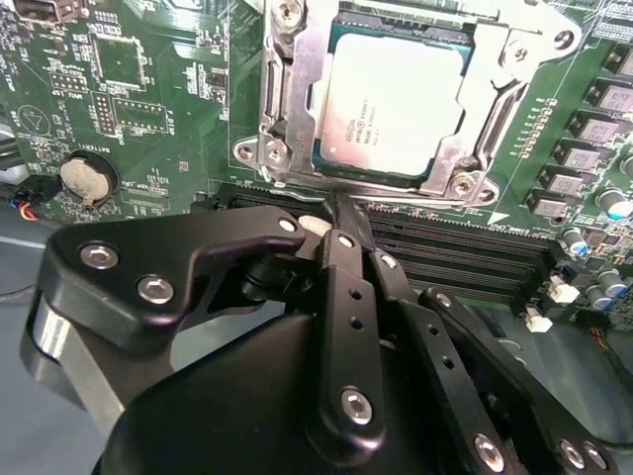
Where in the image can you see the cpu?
[393, 100]

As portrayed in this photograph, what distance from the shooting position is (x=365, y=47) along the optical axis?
11.7 cm

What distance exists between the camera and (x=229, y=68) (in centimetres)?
13.3

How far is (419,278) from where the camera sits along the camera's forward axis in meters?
0.18

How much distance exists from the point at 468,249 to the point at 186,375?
0.453 ft

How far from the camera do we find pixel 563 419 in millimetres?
86

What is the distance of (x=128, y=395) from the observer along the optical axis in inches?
2.40

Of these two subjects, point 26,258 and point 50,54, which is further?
point 26,258

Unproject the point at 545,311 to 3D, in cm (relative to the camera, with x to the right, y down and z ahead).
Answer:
(9.9, 3.3, 16.6)

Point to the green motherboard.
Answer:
(148,89)

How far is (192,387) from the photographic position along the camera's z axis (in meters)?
0.06

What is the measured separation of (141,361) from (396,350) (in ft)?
0.18

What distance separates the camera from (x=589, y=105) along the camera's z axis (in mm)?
127

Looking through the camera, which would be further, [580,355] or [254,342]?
[580,355]

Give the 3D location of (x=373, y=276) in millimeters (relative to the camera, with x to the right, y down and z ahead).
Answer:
(18, 12, 119)

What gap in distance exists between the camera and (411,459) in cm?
6.7

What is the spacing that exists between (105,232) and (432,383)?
7.2cm

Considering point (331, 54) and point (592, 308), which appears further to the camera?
point (592, 308)

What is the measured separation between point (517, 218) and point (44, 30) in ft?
0.61

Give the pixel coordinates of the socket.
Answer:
(288, 110)
